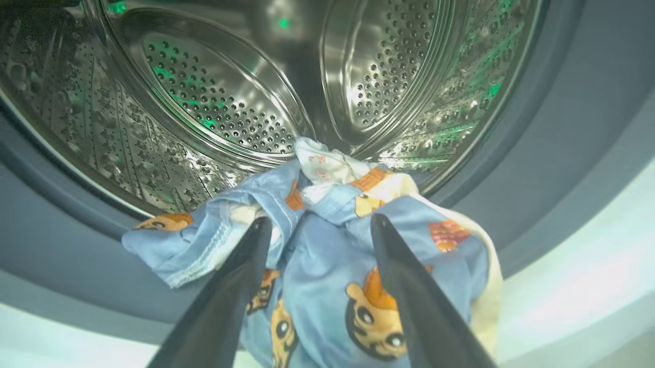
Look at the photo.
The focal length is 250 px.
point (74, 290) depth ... 135 mm
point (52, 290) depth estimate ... 127 mm
